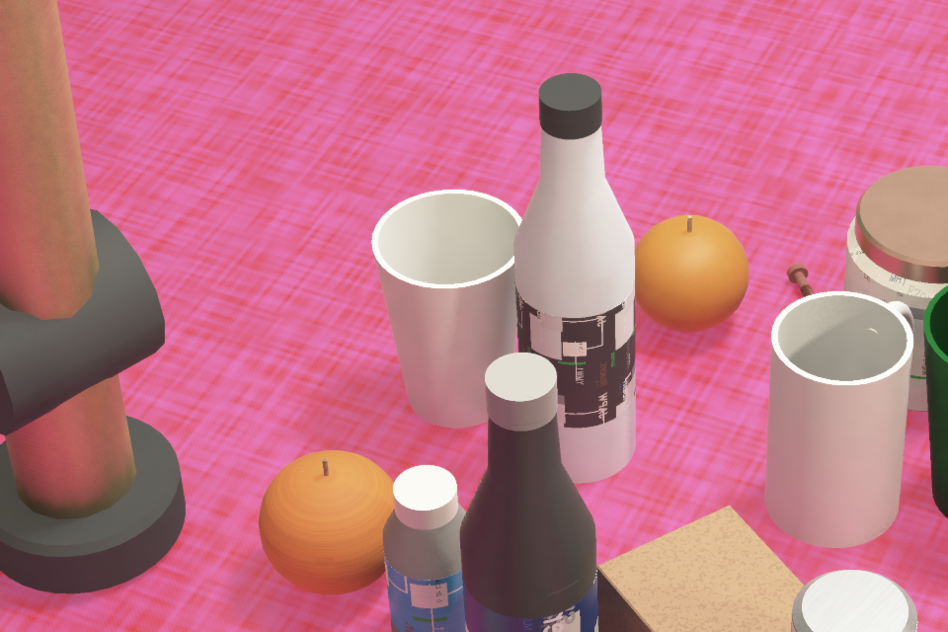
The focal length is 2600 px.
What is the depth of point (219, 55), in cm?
166.0
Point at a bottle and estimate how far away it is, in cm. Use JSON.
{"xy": [425, 553], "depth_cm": 122.2}
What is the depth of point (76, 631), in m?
1.295
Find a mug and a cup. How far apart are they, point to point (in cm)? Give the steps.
Mug: at (837, 423), depth ≈ 125.7 cm
Cup: at (448, 316), depth ≈ 132.7 cm
Offset in the image plane ≈ 19.6 cm
Depth offset = 132.7 - 125.7 = 7.0 cm
Total distance = √(offset in the image plane² + depth offset²) = √(19.6² + 7.0²) = 20.8 cm
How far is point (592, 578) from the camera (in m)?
1.143
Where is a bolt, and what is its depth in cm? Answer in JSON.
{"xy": [800, 277], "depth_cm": 145.9}
